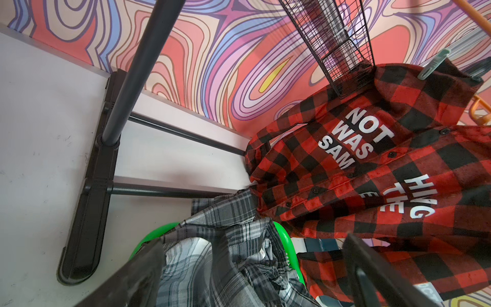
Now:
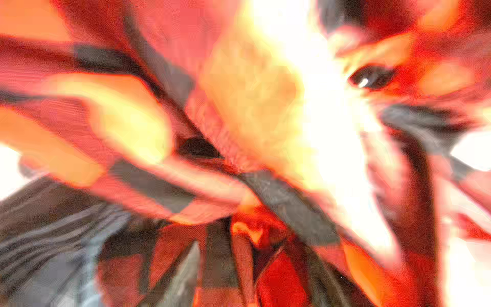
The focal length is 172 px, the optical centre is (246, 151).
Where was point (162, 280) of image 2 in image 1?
moved
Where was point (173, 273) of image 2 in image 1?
moved
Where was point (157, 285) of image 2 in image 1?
moved
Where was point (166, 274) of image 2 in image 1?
moved
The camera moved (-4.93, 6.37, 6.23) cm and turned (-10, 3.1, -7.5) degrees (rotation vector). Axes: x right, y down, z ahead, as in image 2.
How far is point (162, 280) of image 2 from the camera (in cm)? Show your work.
Same point in image 1: it moved, so can't triangulate
Depth by eye: about 6.7 cm
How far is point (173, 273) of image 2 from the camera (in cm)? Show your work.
Same point in image 1: it moved, so can't triangulate
Depth by eye: about 6.9 cm
